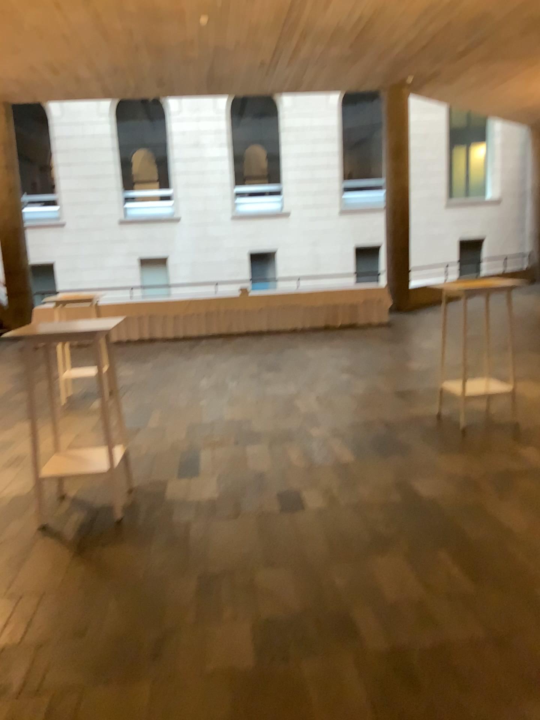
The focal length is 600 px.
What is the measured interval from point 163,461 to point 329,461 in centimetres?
129

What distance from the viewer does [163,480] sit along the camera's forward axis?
168 inches

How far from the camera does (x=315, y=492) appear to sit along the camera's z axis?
3939 millimetres

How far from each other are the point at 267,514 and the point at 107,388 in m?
1.27

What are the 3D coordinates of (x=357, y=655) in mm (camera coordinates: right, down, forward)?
(346, 1188, 2340)

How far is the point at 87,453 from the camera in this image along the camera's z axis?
3969 millimetres

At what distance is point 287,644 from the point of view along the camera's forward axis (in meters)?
2.42

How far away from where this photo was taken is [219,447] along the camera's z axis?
494cm

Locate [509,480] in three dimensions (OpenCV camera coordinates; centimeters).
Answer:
(160, 86, 397)

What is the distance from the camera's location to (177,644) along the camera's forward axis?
2455mm

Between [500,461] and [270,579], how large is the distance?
2.21 metres

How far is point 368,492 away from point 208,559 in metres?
1.25

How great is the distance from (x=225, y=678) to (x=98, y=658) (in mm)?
541

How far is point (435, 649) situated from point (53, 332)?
2636mm

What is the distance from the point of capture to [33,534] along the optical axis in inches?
140

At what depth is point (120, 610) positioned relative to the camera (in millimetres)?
2719

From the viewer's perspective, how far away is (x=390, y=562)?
9.88 ft

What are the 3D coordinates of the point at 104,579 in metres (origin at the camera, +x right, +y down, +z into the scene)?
(-0.83, 1.14, 3.00)
